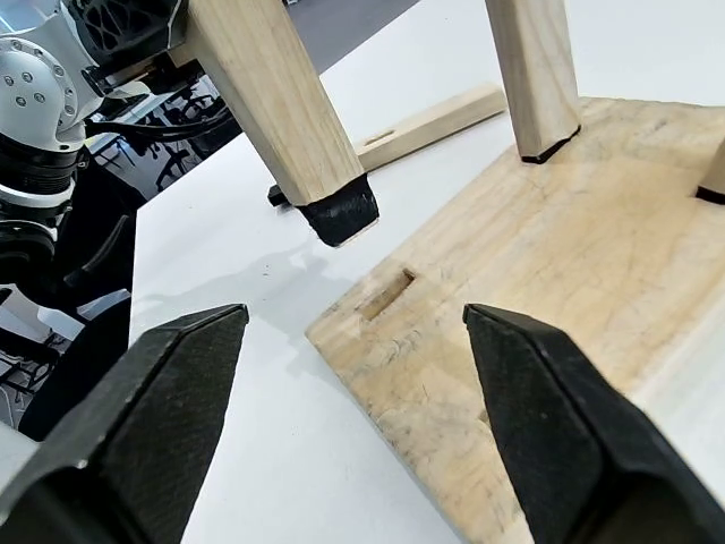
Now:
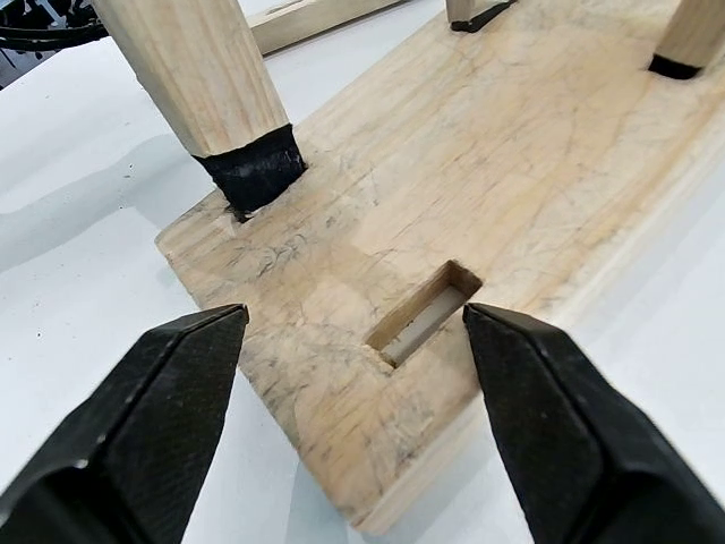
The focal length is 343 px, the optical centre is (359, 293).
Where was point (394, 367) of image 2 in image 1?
hidden
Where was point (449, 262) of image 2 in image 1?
hidden
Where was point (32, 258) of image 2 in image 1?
hidden
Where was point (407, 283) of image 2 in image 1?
hidden
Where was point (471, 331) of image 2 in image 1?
on the gripper
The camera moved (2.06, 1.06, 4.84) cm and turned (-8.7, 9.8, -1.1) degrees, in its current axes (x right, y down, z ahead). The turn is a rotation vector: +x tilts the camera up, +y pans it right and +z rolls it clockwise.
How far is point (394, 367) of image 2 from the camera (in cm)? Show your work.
Same point in image 1: hidden, so can't triangulate
Estimated depth ≈ 10.3 cm
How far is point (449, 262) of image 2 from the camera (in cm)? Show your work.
Same point in image 1: hidden, so can't triangulate
Estimated depth ≈ 11.3 cm
